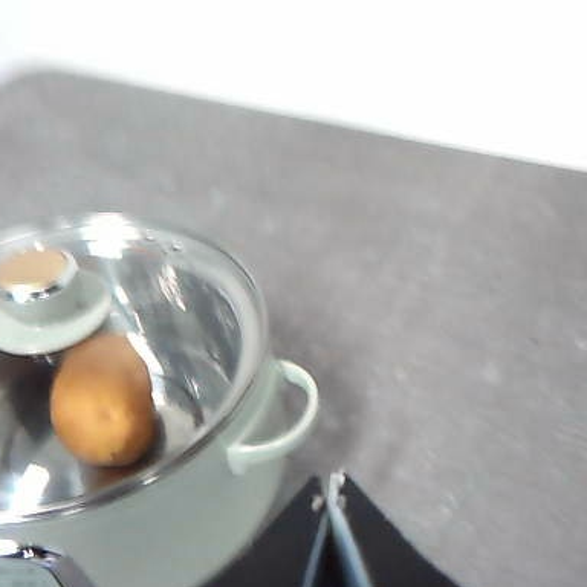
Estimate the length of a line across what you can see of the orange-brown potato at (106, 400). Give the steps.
Physical span ≈ 6.2 cm
Edge pixels: (51, 412), (152, 391)
Span in pixels = sqrt((152 - 51)^2 + (412 - 391)^2) = 103 px
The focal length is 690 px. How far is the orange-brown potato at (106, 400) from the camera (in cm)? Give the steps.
Depth = focal length * physical span / span in pixels = 690 * 6.2 / 103 = 41.5 cm
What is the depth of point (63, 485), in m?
0.46
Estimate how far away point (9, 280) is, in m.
0.36
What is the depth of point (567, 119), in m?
0.75
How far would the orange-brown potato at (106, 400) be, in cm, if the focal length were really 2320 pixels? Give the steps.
Depth = focal length * physical span / span in pixels = 2320 * 6.2 / 103 = 139.7 cm
